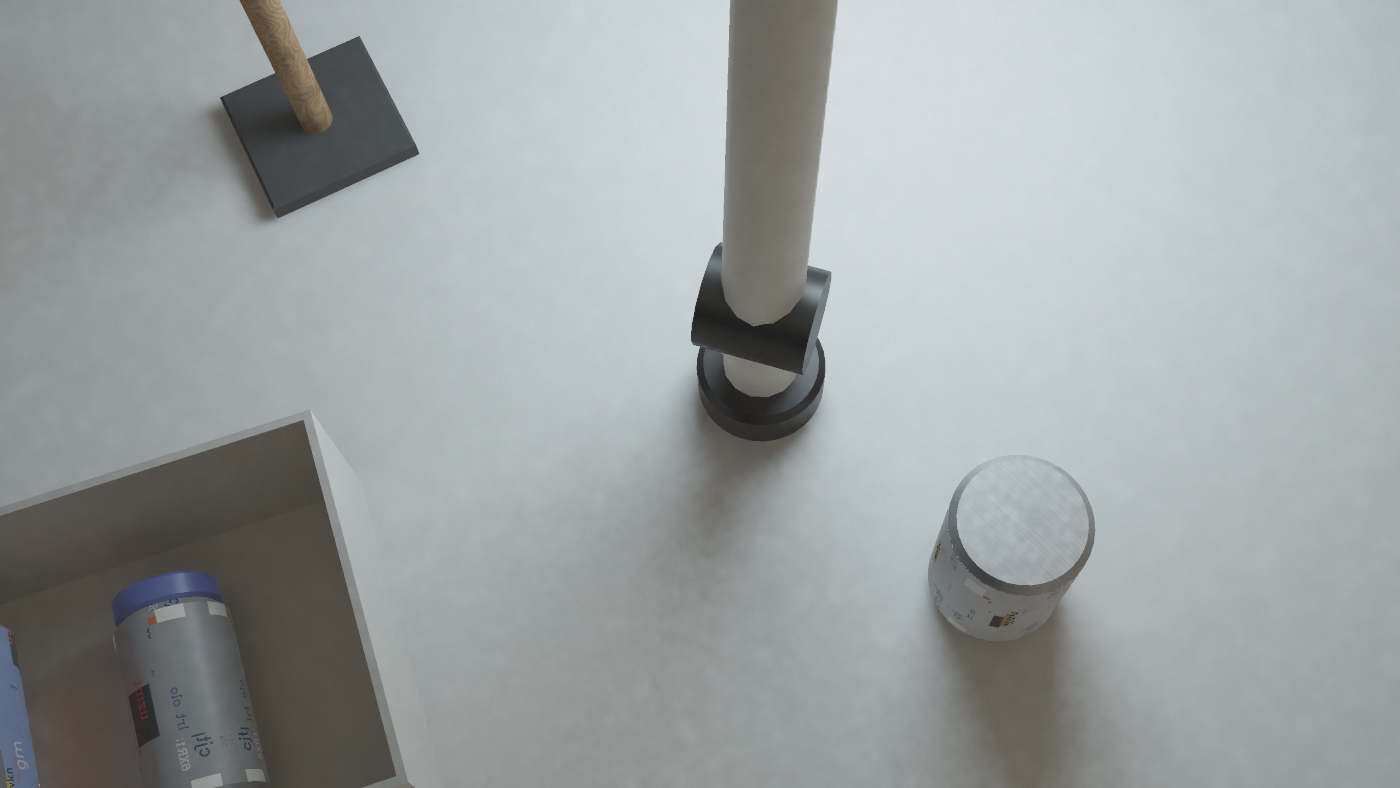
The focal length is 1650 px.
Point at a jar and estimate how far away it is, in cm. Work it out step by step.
Pixel: (186, 685)
Endpoints: (125, 699), (244, 674)
Apparent span = √((244 - 125)² + (699 - 674)²) = 122 px
True span ≈ 6.1 cm
Depth = focal length × true span / apparent span = 1650 × 6.1 / 122 = 82.5 cm
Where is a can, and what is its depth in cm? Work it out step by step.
Pixel: (1010, 547)
Endpoints: (942, 524), (1078, 573)
Apparent span = √((1078 - 942)² + (573 - 524)²) = 145 px
True span ≈ 7.1 cm
Depth = focal length × true span / apparent span = 1650 × 7.1 / 145 = 80.8 cm
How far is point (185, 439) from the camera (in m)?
0.975
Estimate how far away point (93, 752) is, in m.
0.906
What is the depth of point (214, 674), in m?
0.866
